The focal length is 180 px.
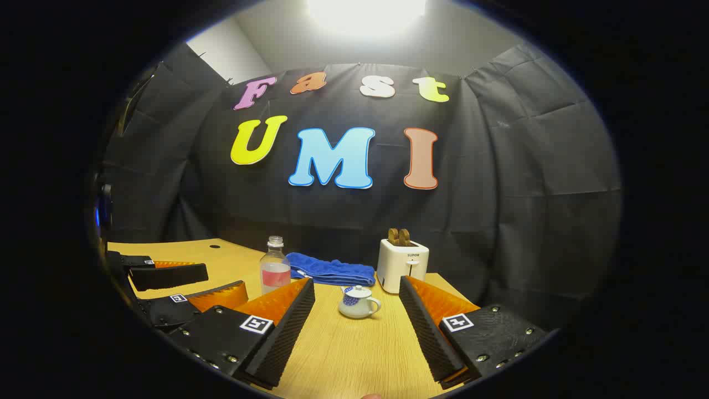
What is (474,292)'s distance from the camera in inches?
20.59

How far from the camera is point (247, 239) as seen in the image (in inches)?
28.49

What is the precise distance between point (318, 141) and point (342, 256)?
0.57 metres

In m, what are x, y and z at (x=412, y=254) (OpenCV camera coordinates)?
(0.157, 0.156, 0.450)

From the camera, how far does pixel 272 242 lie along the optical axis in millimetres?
283

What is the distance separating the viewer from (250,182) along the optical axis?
0.72 m

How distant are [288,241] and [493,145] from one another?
3.486 feet

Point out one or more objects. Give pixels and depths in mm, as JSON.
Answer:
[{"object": "teapot", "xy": [358, 302], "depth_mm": 322}]

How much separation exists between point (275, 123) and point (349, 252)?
2.535 ft

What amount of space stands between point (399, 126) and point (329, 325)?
0.86m

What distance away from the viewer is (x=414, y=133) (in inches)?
28.04

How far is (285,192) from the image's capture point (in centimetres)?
71.0

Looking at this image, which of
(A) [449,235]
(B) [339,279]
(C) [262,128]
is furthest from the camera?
(C) [262,128]

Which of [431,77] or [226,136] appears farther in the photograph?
[431,77]

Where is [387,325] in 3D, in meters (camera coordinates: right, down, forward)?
(0.070, 0.300, 0.295)

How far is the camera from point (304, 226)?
0.70 meters

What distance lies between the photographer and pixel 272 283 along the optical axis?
25.8 cm

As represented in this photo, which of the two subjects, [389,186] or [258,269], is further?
[389,186]
